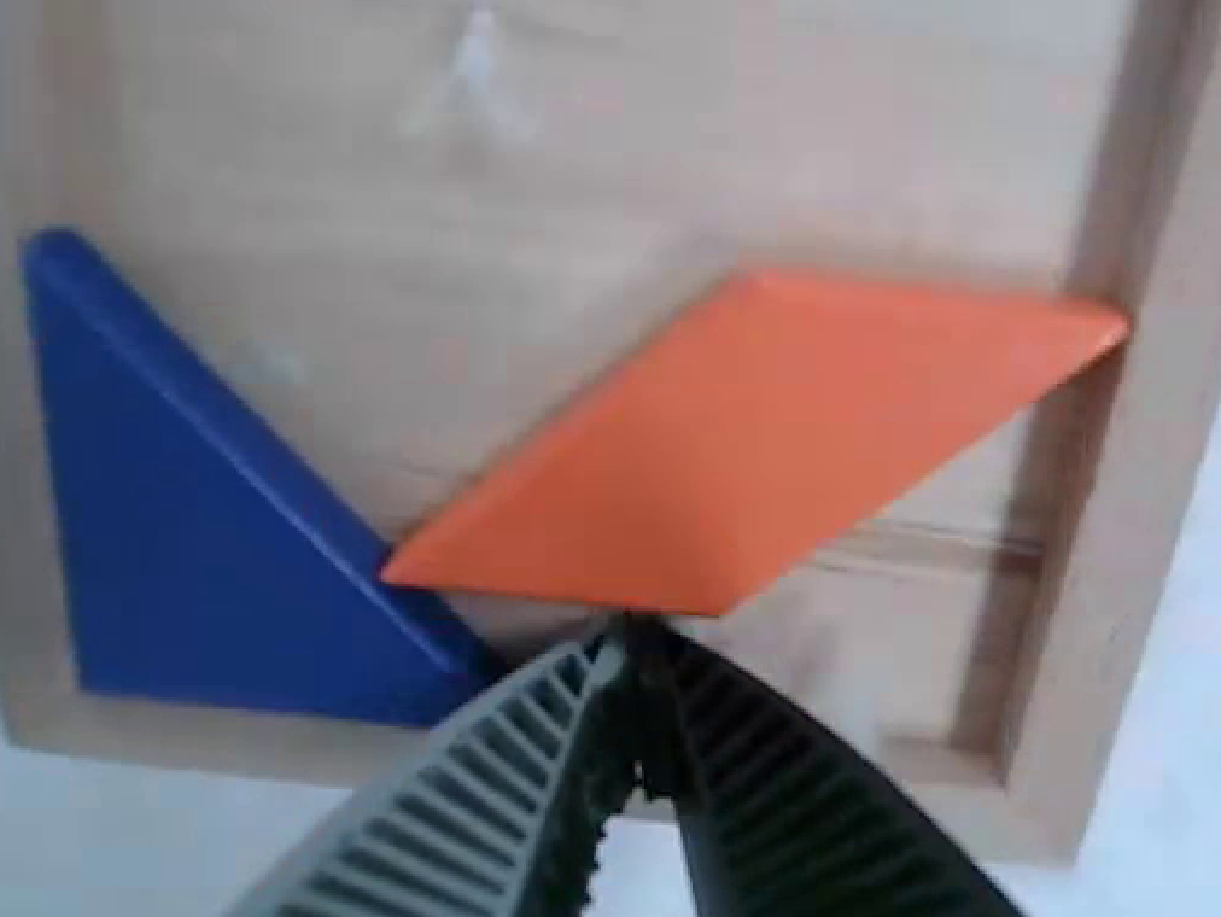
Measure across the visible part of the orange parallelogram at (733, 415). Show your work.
Physical span ~ 2.8 cm
Edge pixels: (670, 323), (821, 544)
Span in the image = sqrt((821 - 670)**2 + (544 - 323)**2) = 268 px
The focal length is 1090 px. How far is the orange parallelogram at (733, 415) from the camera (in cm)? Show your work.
Depth = focal length * physical span / span in the image = 1090 * 2.8 / 268 = 11.4 cm
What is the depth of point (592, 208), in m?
0.10
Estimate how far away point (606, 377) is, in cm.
11.0
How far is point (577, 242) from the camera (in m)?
0.11
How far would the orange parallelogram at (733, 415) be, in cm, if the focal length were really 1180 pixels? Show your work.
Depth = focal length * physical span / span in the image = 1180 * 2.8 / 268 = 12.3 cm
